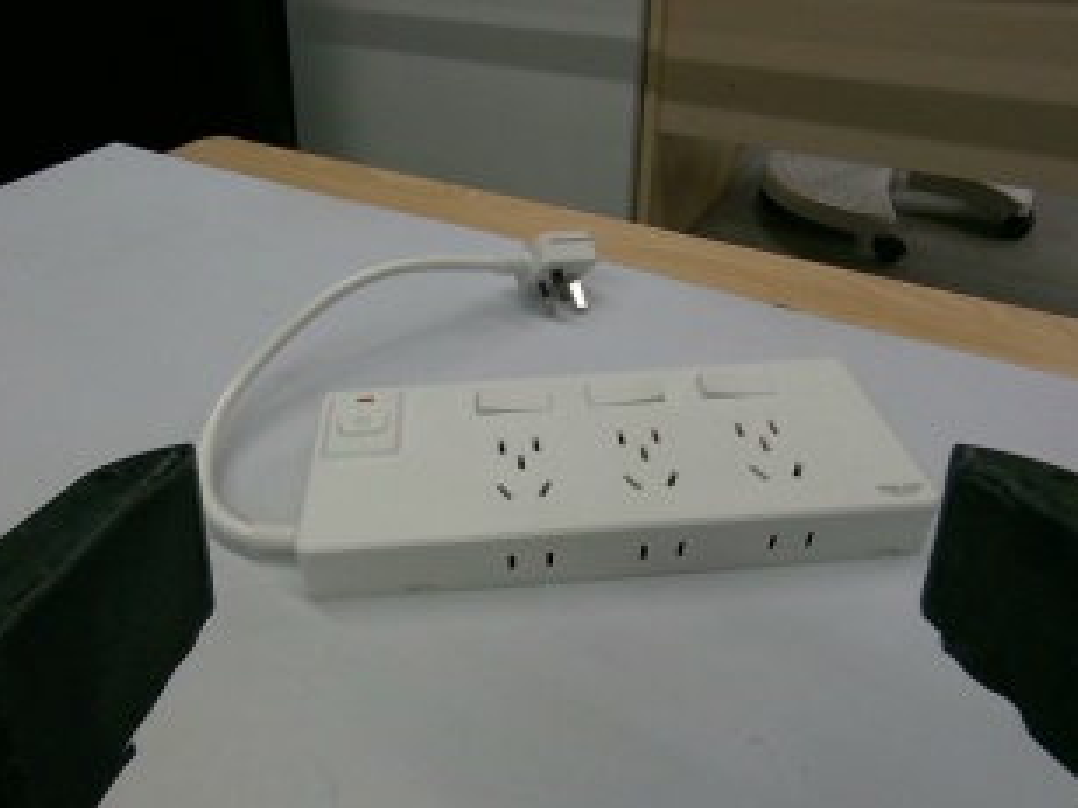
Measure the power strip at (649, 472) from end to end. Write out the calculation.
Physical size ≈ 21.1 cm
Endpoints: (305, 496), (909, 455)
Size in pixels = sqrt((909 - 305)^2 + (496 - 455)^2) = 605 px
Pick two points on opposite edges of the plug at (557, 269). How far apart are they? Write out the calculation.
Physical size ≈ 3.9 cm
Endpoints: (549, 308), (565, 233)
Size in pixels = sqrt((565 - 549)^2 + (308 - 233)^2) = 77 px
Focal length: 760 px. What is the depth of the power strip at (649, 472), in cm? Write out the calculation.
Distance = focal length * physical size / size in pixels = 760 * 21.1 / 605 = 26.5 cm
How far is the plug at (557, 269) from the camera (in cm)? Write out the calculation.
Distance = focal length * physical size / size in pixels = 760 * 3.9 / 77 = 38.5 cm
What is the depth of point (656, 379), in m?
0.303
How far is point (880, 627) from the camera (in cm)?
24.0
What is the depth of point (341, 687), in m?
0.232
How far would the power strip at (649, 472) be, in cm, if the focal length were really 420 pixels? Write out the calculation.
Distance = focal length * physical size / size in pixels = 420 * 21.1 / 605 = 14.6 cm
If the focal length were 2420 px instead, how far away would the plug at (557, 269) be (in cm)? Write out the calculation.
Distance = focal length * physical size / size in pixels = 2420 * 3.9 / 77 = 122.6 cm
